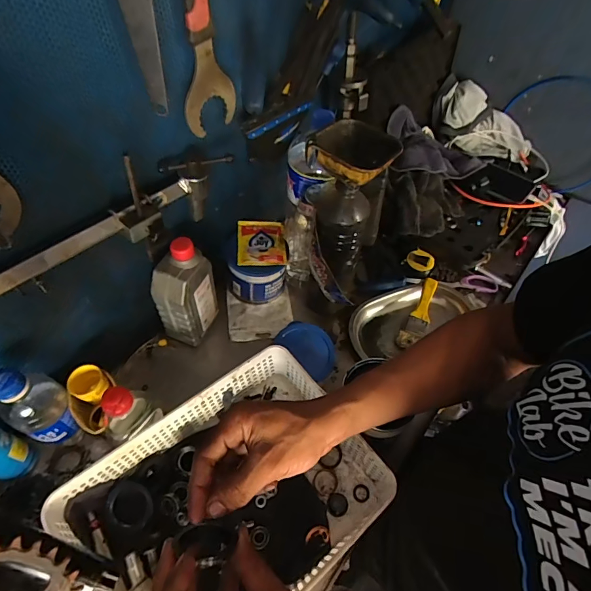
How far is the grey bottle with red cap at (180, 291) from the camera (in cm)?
57.8
